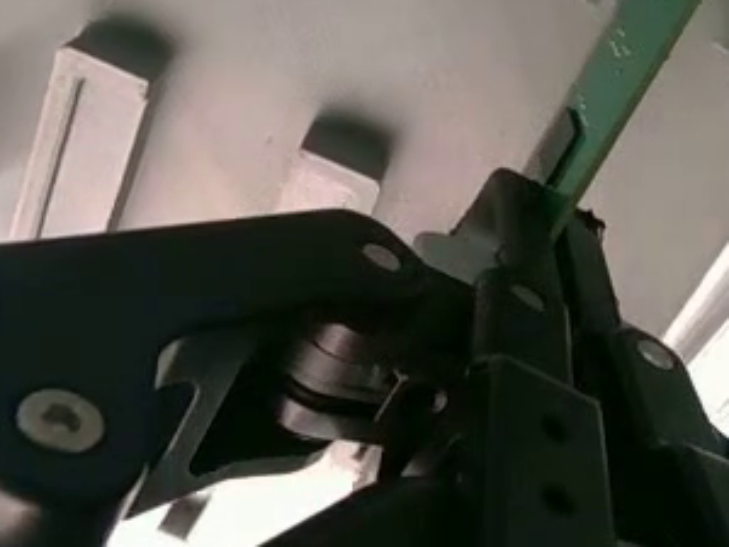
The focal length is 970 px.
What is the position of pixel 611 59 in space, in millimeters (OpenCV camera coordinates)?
(42, -36, 160)

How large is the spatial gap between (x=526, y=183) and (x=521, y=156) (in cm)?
3.7

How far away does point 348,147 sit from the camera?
0.20 m

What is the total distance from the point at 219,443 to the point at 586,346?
52 mm

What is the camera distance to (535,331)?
0.374ft

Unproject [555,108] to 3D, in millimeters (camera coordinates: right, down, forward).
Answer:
(38, -33, 189)

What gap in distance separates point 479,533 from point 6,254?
49 mm

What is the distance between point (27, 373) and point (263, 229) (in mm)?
38

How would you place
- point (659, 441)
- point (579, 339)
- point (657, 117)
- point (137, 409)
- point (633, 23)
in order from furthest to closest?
point (657, 117), point (633, 23), point (579, 339), point (659, 441), point (137, 409)

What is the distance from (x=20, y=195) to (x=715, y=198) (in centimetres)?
14.1

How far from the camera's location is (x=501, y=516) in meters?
0.08

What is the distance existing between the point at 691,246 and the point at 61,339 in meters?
0.15

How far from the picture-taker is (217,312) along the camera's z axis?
0.316 ft

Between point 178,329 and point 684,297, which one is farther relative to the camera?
point 684,297

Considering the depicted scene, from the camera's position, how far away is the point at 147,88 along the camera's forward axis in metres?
0.19

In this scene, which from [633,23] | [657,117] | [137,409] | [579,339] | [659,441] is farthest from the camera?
[657,117]

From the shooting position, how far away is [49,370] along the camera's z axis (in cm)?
8.1

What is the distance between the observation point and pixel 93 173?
199 mm

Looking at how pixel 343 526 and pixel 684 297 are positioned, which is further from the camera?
pixel 684 297

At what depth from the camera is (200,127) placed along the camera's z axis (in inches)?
7.87

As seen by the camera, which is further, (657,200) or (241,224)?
(657,200)

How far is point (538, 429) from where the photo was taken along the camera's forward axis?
9.1 cm

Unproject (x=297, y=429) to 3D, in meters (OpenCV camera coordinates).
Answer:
(-0.007, 0.018, 0.111)
